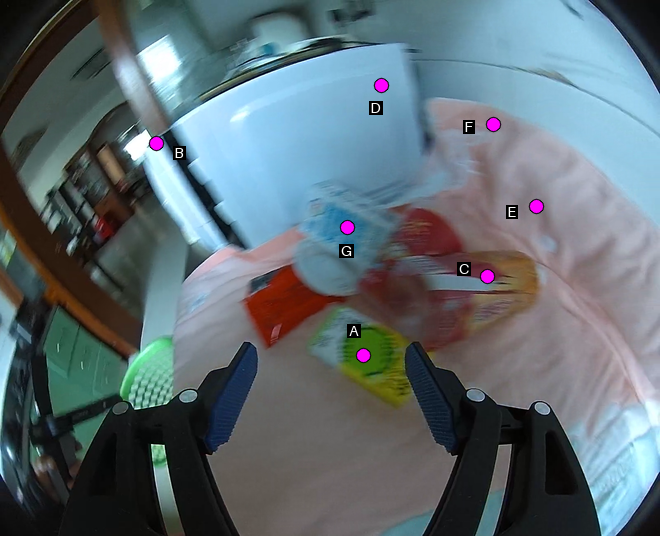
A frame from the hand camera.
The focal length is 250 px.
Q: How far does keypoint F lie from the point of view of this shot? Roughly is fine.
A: The depth is 8 inches.
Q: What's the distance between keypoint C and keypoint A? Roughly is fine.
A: I'd say 4 inches.
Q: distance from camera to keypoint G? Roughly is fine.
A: Roughly 10 inches.
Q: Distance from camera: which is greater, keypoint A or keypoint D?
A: Keypoint D is the farther one.
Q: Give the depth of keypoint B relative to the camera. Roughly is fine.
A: 11 inches from the camera.
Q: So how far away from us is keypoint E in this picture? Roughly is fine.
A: The camera is 7 inches from keypoint E.
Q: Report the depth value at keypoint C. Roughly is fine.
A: 6 inches.
